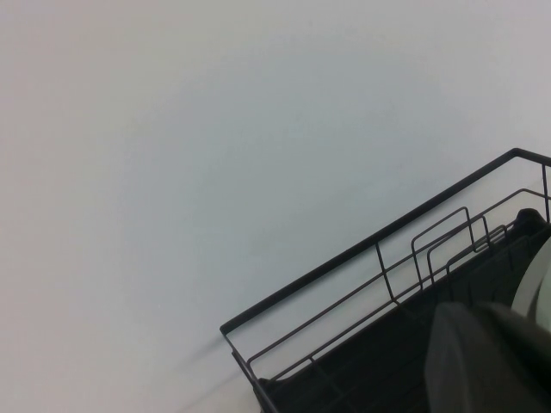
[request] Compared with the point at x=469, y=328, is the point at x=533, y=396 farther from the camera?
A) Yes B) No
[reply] B
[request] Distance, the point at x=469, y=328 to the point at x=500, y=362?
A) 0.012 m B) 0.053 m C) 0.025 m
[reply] A
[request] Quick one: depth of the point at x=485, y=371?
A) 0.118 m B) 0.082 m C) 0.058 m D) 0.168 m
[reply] B
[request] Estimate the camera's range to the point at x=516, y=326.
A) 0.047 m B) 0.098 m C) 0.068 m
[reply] B
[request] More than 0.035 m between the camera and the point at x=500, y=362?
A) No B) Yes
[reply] B
